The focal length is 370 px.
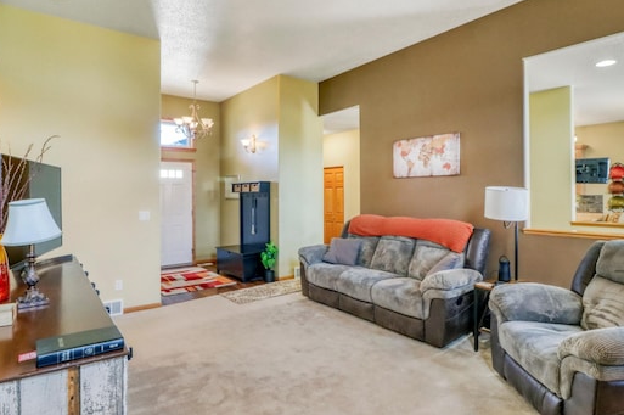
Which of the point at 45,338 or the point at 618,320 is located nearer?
the point at 45,338

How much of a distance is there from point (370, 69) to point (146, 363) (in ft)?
14.1

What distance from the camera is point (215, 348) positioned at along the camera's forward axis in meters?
3.27

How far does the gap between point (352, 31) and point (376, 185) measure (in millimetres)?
1987

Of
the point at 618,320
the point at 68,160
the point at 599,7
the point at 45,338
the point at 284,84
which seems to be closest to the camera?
the point at 45,338

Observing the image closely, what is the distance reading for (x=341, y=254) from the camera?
4.62 metres

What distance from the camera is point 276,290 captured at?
514 centimetres

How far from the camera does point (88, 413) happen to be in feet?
4.25

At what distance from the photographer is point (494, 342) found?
267cm

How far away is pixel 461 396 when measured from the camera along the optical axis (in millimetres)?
2402

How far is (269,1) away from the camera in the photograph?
3.49 m

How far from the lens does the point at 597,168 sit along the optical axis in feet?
14.2

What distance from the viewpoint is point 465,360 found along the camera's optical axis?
291cm

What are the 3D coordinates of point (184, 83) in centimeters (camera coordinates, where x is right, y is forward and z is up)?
(-208, 622, 204)

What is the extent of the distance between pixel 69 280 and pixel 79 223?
6.29 ft

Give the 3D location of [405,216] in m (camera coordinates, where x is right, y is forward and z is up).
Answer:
(1.20, 4.69, -0.11)

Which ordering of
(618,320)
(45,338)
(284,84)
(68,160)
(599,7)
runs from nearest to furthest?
(45,338) → (618,320) → (599,7) → (68,160) → (284,84)

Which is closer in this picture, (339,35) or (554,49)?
(554,49)

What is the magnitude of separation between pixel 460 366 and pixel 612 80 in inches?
151

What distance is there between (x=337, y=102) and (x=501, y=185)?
294cm

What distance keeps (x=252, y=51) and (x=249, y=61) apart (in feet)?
1.21

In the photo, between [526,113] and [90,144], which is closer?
[526,113]

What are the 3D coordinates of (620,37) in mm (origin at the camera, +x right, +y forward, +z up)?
(2511, 2860, 1383)
